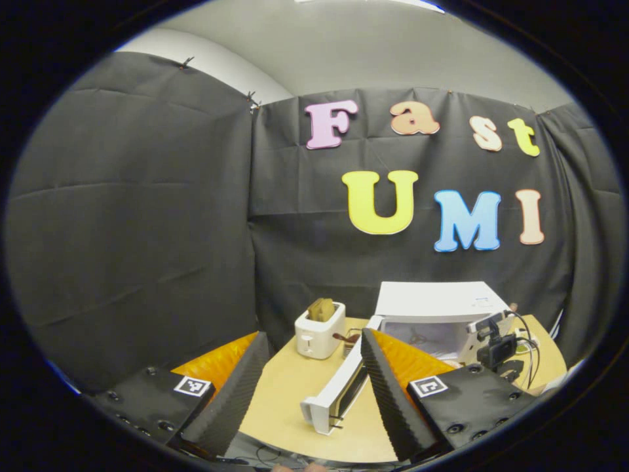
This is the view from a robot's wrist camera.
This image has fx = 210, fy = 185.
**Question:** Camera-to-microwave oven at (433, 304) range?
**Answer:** about 0.554 m

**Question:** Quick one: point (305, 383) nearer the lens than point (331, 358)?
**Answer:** yep

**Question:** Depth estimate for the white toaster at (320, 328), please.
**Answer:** about 0.619 m

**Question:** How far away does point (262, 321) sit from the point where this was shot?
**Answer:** about 1.088 m

